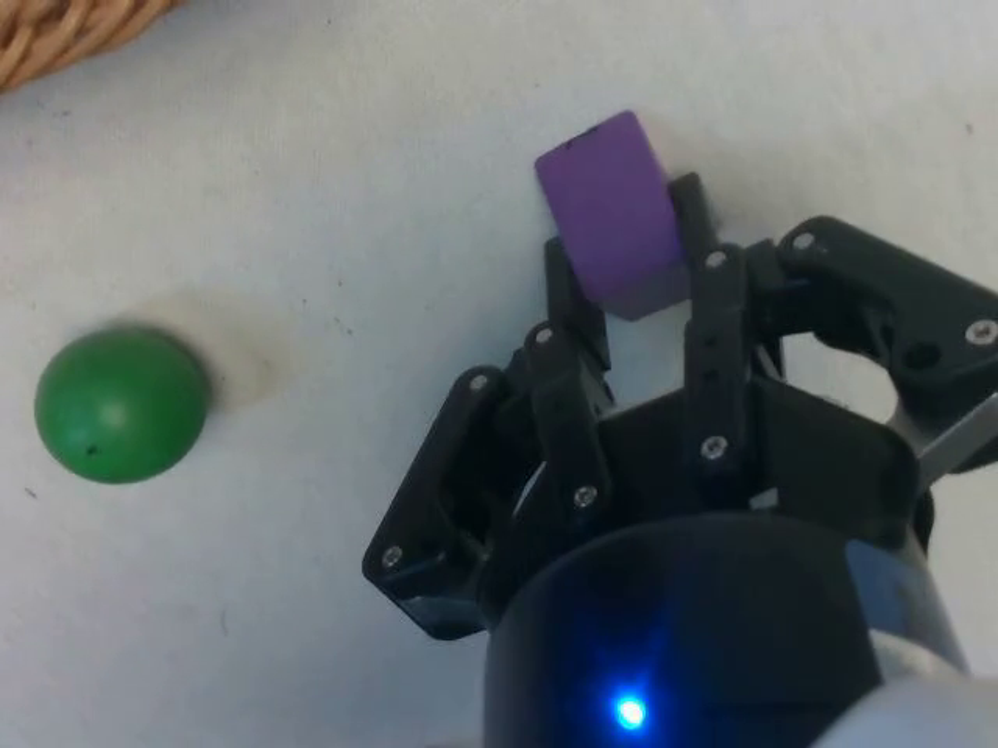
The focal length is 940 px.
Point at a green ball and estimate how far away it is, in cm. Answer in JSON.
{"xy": [122, 398], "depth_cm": 24.8}
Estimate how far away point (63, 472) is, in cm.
31.0
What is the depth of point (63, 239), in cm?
25.9
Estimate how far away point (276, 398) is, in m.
0.292
